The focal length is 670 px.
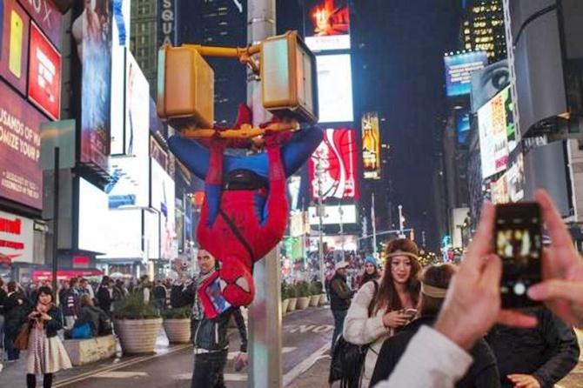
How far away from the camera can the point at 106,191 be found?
1946 inches

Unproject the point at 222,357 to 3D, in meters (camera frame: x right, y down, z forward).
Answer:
(-0.62, 1.46, 6.01)

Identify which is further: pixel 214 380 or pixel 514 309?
pixel 214 380

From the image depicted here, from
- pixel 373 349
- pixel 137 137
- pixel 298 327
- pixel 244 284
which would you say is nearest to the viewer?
pixel 244 284

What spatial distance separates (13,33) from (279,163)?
26027 millimetres

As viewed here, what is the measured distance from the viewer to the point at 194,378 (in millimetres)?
5922

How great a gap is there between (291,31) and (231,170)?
3.28 ft

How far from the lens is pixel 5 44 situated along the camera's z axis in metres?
26.2

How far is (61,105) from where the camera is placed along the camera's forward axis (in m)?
39.3

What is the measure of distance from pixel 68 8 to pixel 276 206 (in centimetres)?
3081

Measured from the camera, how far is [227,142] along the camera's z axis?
4586 mm

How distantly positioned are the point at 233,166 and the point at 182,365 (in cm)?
1006

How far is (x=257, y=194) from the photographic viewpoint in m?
4.34

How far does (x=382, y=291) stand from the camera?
489 cm

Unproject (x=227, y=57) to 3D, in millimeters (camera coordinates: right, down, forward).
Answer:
(-462, -984, 4859)

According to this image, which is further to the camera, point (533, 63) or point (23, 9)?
point (533, 63)

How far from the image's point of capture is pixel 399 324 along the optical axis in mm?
4453

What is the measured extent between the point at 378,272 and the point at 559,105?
50.5m

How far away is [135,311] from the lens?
16.2 meters

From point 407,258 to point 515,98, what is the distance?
232 feet

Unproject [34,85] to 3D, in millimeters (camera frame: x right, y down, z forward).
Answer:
(-11244, -4737, 29422)

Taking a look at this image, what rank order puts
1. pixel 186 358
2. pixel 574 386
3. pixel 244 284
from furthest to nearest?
pixel 186 358 > pixel 574 386 > pixel 244 284

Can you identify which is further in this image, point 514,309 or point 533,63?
point 533,63
